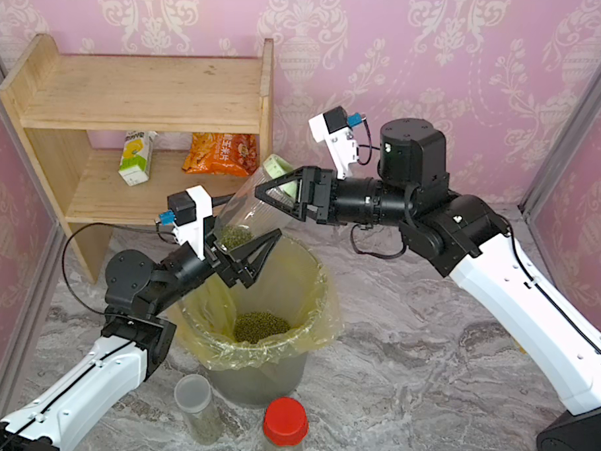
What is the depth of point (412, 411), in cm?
90.3
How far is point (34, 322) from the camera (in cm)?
105.2
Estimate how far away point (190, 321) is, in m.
0.713
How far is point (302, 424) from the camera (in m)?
0.757
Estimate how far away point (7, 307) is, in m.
1.050
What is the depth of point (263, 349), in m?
0.681
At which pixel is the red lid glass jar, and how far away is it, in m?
(286, 421), 0.761 m
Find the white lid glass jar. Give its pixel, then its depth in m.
(193, 393), 0.742 m
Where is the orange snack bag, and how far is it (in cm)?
(207, 153), 97.2 cm
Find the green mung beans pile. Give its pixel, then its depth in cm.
(249, 327), 97.2 cm
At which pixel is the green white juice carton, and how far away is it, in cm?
(137, 146), 97.1 cm
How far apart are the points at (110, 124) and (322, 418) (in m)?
0.622
